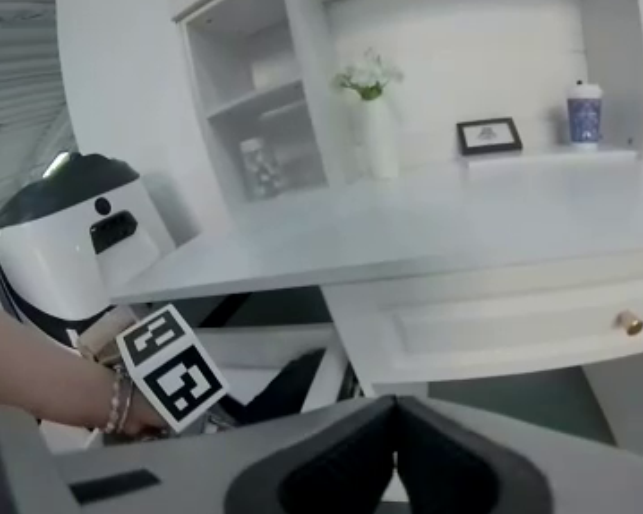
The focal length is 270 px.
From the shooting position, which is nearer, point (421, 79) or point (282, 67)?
point (421, 79)

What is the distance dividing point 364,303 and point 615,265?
22.7 centimetres

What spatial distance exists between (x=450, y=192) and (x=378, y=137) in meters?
0.266

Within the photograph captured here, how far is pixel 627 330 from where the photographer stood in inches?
5.33

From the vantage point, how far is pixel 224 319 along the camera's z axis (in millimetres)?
623

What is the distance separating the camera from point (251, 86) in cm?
76.5

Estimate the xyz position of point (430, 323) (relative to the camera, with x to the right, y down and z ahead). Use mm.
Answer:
(97, 61, 226)

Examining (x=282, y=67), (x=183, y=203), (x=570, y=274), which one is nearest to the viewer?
(x=570, y=274)

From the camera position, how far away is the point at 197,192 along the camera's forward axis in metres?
1.042

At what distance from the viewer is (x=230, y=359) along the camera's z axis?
1.512ft

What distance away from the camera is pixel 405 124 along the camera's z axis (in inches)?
26.38

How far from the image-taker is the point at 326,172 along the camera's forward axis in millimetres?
576

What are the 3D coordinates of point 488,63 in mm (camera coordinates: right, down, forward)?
(393, -515, 518)

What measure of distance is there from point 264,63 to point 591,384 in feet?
4.862

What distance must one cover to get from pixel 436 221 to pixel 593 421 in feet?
2.828

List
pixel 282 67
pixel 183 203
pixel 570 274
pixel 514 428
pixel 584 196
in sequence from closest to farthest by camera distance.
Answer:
1. pixel 514 428
2. pixel 570 274
3. pixel 584 196
4. pixel 282 67
5. pixel 183 203

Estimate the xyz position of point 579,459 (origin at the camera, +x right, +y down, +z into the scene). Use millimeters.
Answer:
(62, 54, 38)

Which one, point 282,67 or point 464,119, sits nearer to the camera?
point 464,119

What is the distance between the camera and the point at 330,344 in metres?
0.327

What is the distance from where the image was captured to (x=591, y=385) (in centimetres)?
53.6

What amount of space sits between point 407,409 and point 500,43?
83.2 centimetres

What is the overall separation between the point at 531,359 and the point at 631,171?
39.1cm
